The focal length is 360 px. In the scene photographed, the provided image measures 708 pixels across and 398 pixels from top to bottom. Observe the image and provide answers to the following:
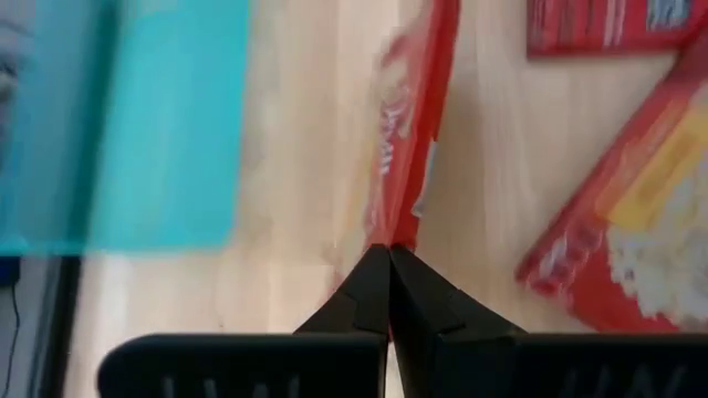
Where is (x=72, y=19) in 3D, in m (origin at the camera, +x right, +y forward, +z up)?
(-0.259, 0.323, 0.167)

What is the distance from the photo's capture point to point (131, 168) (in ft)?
1.041

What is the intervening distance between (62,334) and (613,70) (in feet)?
1.457

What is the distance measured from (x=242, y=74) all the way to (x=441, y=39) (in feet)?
0.694

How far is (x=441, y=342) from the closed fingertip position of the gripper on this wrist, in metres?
0.052

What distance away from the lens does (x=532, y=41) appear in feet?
0.662

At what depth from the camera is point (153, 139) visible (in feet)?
1.033

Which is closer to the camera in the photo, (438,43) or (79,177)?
(438,43)

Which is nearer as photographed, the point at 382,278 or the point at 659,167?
the point at 382,278

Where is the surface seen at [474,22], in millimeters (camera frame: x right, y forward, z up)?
(73, 221, 112)

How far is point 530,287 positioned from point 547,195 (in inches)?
2.00

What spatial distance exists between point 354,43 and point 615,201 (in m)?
0.188

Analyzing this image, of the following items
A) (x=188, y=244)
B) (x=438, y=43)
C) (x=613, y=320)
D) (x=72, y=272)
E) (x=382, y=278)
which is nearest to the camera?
(x=382, y=278)

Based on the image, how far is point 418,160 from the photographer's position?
0.372ft

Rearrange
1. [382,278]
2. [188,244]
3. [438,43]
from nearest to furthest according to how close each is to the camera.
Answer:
[382,278], [438,43], [188,244]

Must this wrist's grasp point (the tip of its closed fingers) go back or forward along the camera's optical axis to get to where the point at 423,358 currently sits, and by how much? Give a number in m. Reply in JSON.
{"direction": "back", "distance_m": 0.040}

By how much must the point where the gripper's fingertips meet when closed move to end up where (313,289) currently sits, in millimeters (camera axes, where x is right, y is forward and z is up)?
(-38, 120, -36)

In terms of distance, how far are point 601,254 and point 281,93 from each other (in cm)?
22.7

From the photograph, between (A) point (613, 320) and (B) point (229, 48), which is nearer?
(A) point (613, 320)

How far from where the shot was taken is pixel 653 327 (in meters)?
0.147

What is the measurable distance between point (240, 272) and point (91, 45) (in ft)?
0.900

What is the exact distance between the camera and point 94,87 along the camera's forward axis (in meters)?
0.337

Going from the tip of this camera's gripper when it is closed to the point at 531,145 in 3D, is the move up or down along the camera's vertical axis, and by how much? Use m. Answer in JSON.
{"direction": "up", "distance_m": 0.050}

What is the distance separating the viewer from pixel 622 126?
17.9cm

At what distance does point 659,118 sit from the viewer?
6.34 inches

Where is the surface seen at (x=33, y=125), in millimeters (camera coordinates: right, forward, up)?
(-269, 295, 64)

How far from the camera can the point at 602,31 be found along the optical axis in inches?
7.27
